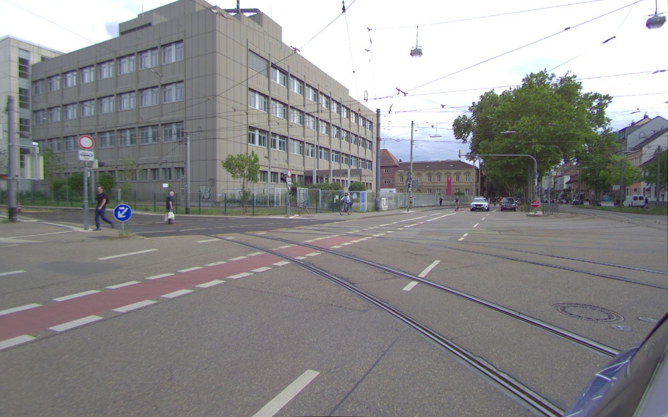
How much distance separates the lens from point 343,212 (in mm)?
28962

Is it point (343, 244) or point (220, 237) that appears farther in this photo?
point (220, 237)

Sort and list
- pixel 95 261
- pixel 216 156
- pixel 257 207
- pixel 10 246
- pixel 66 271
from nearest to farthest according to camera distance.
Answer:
pixel 66 271 → pixel 95 261 → pixel 10 246 → pixel 257 207 → pixel 216 156

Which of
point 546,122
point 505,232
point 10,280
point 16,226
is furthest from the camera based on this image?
point 546,122

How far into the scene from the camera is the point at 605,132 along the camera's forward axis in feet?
184

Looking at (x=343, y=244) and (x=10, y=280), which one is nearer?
(x=10, y=280)

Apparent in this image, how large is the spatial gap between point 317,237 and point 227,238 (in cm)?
310

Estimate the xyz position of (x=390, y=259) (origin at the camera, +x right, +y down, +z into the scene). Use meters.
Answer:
(1.44, 1.25, 8.17)

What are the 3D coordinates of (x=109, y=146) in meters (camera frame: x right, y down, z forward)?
(-30.16, -7.64, 47.37)

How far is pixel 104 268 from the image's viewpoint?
7374 millimetres

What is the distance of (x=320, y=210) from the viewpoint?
1153 inches

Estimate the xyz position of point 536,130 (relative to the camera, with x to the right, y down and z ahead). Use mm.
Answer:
(22975, -7896, 38323)

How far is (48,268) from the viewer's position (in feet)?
23.6

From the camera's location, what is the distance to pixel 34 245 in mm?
10521

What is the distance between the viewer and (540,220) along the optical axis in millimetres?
22611

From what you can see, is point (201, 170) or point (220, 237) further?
point (201, 170)

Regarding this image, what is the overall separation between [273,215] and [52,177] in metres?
33.8

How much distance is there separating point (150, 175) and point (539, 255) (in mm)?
44951

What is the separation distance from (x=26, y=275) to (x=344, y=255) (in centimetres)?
656

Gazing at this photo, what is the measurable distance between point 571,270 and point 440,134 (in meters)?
32.3

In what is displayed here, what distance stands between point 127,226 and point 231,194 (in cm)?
2490

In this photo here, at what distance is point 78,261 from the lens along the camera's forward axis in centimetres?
806

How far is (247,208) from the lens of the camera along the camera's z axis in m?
31.9
